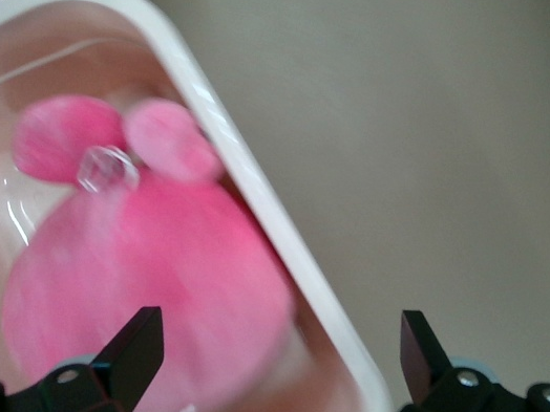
For a straight-on approach to the toy, shift the end effector 7.9 centimeters to the left and 2.0 centimeters up.
In the pointing direction, the distance still to close between the jaws and the toy is 6.1 centimeters.
